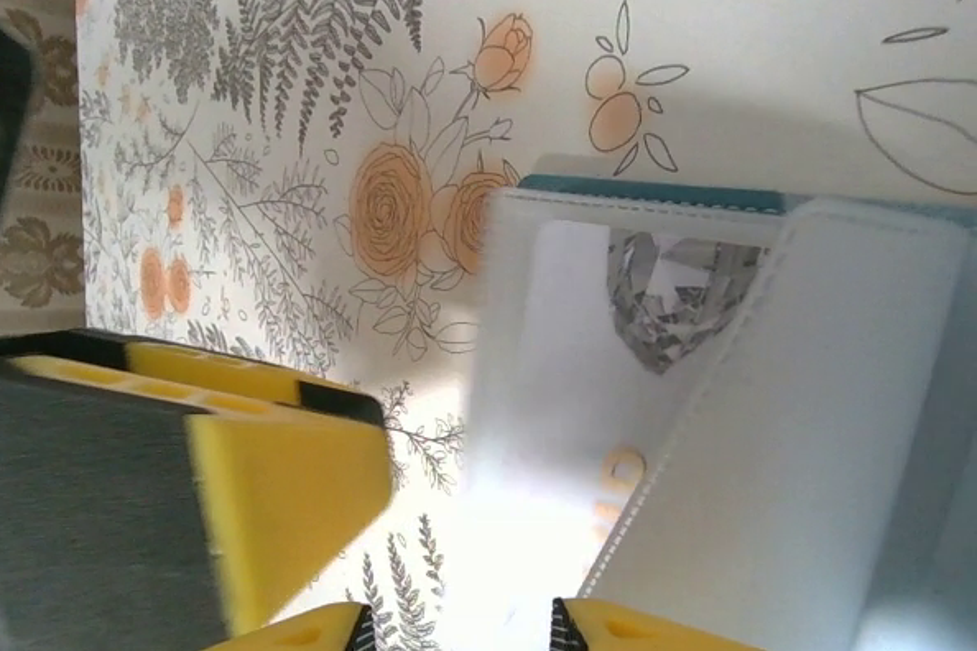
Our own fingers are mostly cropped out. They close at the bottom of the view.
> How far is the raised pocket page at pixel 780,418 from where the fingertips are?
2.4 in
